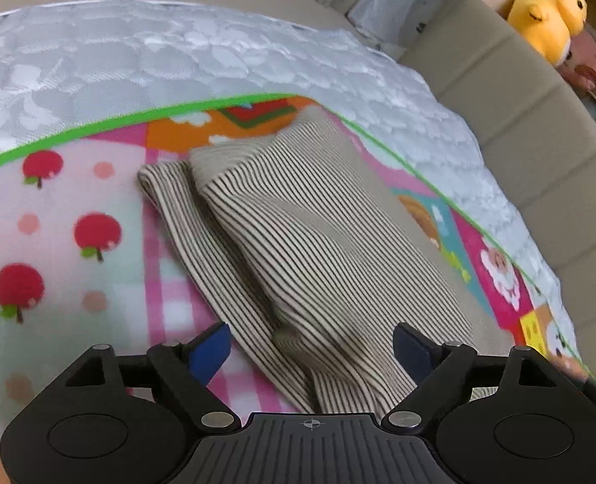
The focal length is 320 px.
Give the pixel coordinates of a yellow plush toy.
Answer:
[552,17]

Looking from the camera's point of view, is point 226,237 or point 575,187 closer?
point 226,237

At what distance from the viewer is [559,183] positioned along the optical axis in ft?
1.859

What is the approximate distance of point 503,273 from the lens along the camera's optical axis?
41.0cm

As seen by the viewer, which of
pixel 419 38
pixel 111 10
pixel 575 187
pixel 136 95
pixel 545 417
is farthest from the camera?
pixel 419 38

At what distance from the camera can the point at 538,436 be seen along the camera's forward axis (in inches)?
1.64

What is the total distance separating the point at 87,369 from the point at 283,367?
0.388 feet

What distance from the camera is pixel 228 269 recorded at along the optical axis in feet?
0.599

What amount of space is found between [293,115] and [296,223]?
0.193 meters

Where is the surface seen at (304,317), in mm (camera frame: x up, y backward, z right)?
(-35, -144, 3)

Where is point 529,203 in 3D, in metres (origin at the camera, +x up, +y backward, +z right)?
(0.100, -0.636, 0.572)

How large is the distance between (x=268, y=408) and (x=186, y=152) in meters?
0.187

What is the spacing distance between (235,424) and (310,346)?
0.086 metres

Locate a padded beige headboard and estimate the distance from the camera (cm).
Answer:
(522, 132), 60.8 cm

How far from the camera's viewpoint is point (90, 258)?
15.0 centimetres

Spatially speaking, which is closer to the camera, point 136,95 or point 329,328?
point 329,328

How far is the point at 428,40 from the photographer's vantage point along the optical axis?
71.6cm

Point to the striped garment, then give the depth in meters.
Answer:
[310, 242], 0.161 meters

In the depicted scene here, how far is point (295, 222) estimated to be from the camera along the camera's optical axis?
165mm

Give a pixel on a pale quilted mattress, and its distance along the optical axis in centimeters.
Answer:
(140, 55), 25.9 centimeters

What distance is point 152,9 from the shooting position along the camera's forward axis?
1.030 feet
